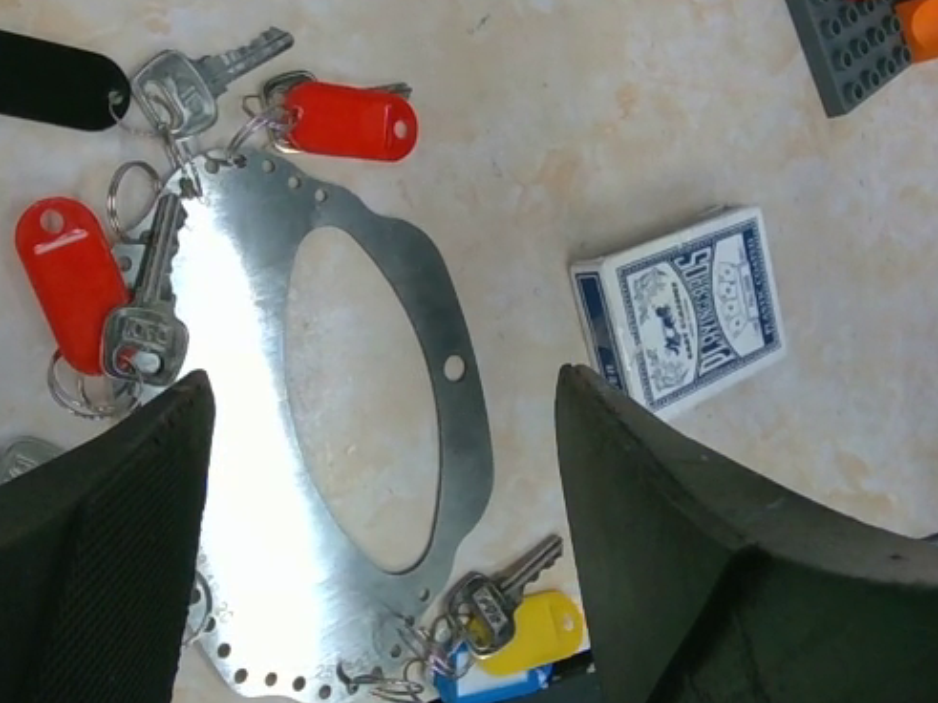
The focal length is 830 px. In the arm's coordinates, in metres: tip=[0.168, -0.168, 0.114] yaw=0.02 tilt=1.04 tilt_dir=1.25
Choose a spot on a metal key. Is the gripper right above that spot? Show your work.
Metal key: pixel (148, 335)
Going straight down, the gripper lands at: (211, 368)
Offset right in the image ~ -0.020 m
Offset up in the image ~ 0.009 m
Image right, in the arm's axes = (cos(yaw), sin(yaw)) = (cos(0.02), sin(0.02)) = (1.000, 0.020)
Image up, in the arm's axes = (-sin(yaw), cos(yaw)) = (-0.020, 1.000)
Move = offset right * image right + offset up * image up = -0.020 * (1.000, 0.020) + 0.009 * (-0.020, 1.000) = (-0.020, 0.009) m
New position = tip + move = (0.168, -0.168) + (-0.020, 0.009) = (0.148, -0.159) m
Length of the move = sqrt((-0.020)**2 + 0.009**2) = 0.022 m
Lined up (within 0.02 m)? 0.022 >= 0.02, so no
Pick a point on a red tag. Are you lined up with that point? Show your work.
Red tag: pixel (63, 249)
Going straight down, the gripper lands at: (211, 368)
Offset right in the image ~ -0.043 m
Offset up in the image ~ 0.032 m
Image right, in the arm's axes = (cos(yaw), sin(yaw)) = (cos(0.02), sin(0.02)) = (1.000, 0.020)
Image up, in the arm's axes = (-sin(yaw), cos(yaw)) = (-0.020, 1.000)
Move = offset right * image right + offset up * image up = -0.043 * (1.000, 0.020) + 0.032 * (-0.020, 1.000) = (-0.044, 0.031) m
New position = tip + move = (0.168, -0.168) + (-0.044, 0.031) = (0.124, -0.137) m
Length of the move = sqrt((-0.044)**2 + 0.031**2) = 0.054 m
Lined up (within 0.02 m)? 0.054 >= 0.02, so no
